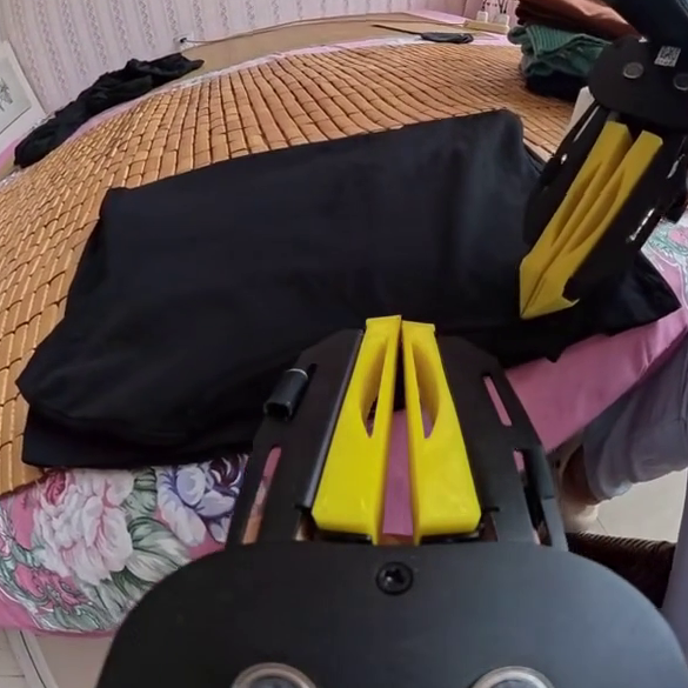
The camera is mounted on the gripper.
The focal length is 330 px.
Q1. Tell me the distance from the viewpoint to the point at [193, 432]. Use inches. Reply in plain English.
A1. The z-distance from the camera to the point at [193, 432] is 8.6 inches.

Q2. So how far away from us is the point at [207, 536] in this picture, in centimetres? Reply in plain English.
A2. In camera coordinates, the point at [207, 536] has a depth of 20.2 centimetres.

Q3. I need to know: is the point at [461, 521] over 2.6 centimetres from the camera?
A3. Yes

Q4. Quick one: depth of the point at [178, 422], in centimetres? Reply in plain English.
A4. Along the camera's viewing axis, the point at [178, 422] is 21.7 centimetres out.

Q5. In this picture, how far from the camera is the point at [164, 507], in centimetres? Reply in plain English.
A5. In this image, the depth of the point at [164, 507] is roughly 20.9 centimetres.

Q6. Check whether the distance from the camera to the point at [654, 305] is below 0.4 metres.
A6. Yes

